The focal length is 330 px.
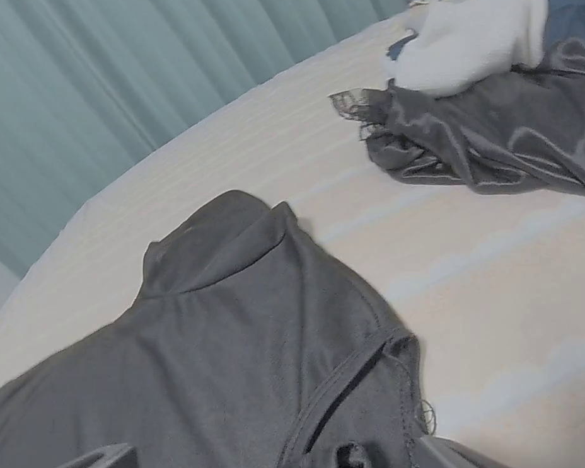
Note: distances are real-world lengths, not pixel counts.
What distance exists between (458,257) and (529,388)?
0.275 feet

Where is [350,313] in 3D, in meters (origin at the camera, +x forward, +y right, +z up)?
(0.170, 0.032, -0.042)

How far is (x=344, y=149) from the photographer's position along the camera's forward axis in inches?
13.97

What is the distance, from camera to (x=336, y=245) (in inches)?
9.33

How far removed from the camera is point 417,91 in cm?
24.9

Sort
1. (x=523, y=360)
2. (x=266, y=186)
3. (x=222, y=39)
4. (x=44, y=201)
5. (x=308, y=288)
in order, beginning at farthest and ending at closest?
(x=44, y=201) > (x=222, y=39) > (x=266, y=186) > (x=308, y=288) > (x=523, y=360)

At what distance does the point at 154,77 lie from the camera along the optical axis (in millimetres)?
1336

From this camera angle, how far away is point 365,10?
1231mm

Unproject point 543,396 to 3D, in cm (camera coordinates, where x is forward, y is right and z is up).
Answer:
(10.3, 10.2, -6.1)

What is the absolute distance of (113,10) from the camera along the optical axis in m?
1.131

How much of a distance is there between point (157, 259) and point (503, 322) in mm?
300

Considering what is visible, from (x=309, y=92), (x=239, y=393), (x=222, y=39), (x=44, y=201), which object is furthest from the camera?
(x=44, y=201)

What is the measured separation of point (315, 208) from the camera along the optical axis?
0.953 ft

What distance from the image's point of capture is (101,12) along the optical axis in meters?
1.128

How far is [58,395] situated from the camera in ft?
0.848

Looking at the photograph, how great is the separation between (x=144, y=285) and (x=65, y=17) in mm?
1534

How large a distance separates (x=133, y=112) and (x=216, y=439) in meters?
1.613

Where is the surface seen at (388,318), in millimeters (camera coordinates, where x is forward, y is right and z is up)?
(158, 49, -41)

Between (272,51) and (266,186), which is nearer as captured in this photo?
(266,186)

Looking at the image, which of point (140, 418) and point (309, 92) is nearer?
point (140, 418)

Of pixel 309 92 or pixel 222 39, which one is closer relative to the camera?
pixel 309 92

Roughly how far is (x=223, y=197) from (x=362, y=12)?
130.8 cm

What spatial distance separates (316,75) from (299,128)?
0.339 metres
